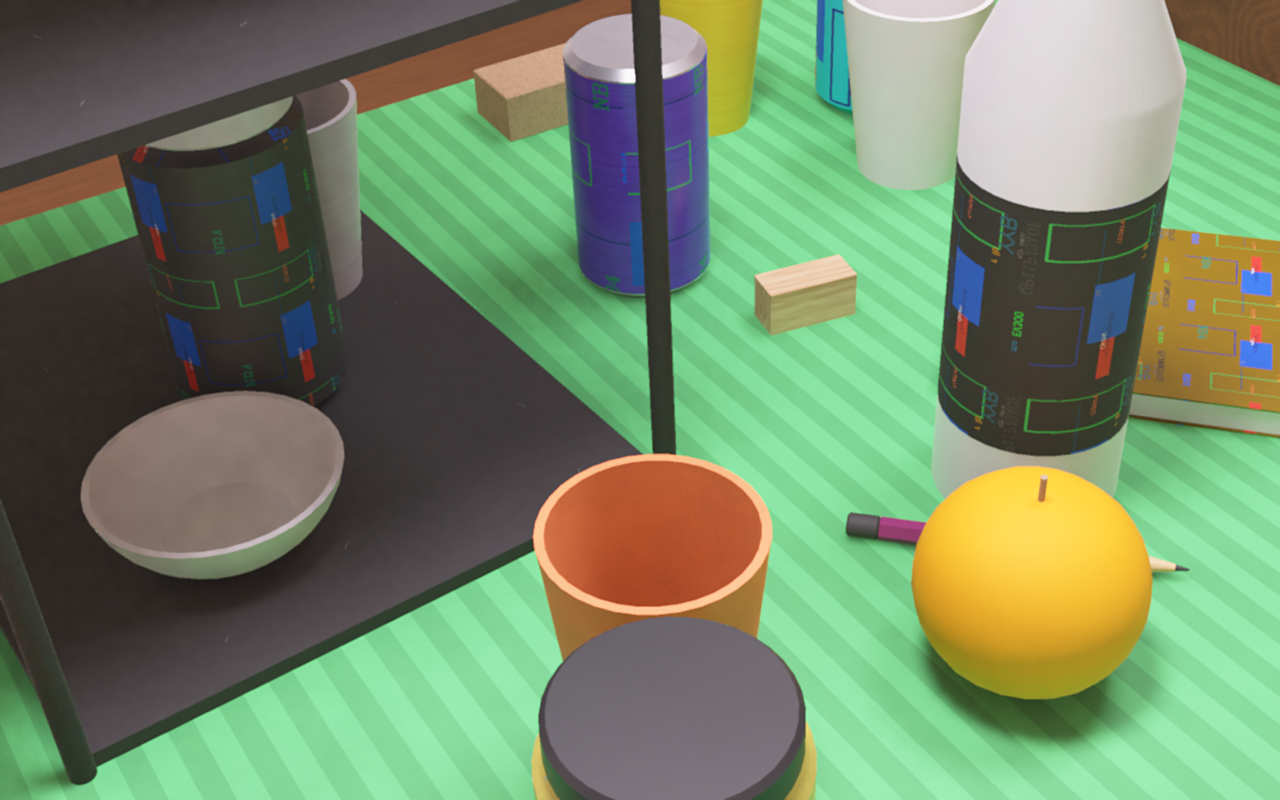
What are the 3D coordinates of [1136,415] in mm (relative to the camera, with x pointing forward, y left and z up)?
(731, -216, -7)

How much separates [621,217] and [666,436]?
146 millimetres

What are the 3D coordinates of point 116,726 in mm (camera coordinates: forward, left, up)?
(604, 188, -117)

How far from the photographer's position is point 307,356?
72.6 centimetres

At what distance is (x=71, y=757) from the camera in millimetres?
584

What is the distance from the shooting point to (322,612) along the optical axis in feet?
2.12

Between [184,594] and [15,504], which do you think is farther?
[15,504]

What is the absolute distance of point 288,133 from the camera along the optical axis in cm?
67.3

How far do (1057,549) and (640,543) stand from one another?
139mm

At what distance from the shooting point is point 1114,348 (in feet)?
2.05

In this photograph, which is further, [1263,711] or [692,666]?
[1263,711]

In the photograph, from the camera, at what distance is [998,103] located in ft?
1.89

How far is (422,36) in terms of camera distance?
1.739ft

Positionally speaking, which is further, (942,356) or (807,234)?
(807,234)

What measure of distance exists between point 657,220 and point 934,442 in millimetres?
161

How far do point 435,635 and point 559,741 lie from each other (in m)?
0.21

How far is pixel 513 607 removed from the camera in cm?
65.4
